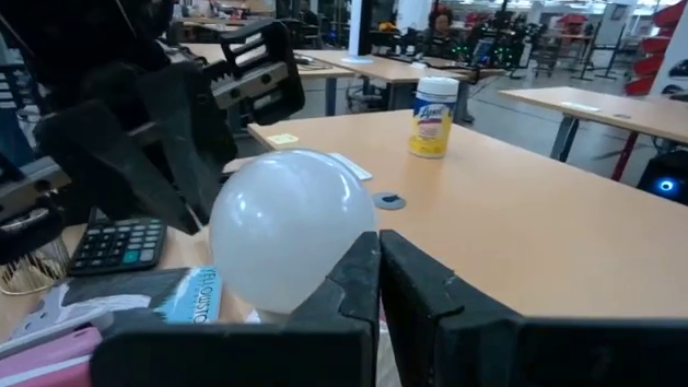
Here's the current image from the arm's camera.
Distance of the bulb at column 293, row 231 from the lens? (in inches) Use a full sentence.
The bulb at column 293, row 231 lies at roughly 4.3 in from the camera.
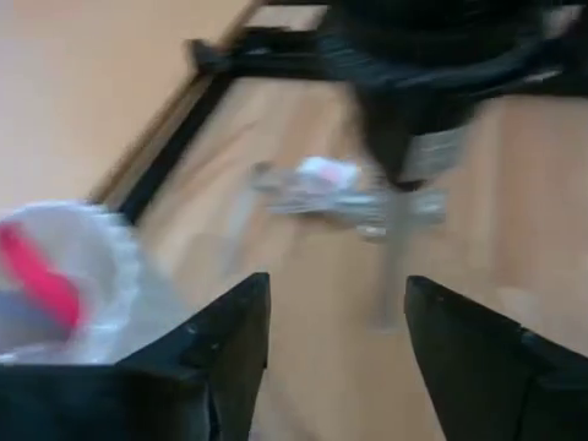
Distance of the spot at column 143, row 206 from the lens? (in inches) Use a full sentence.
The spot at column 143, row 206 lies at roughly 13.9 in from the camera.
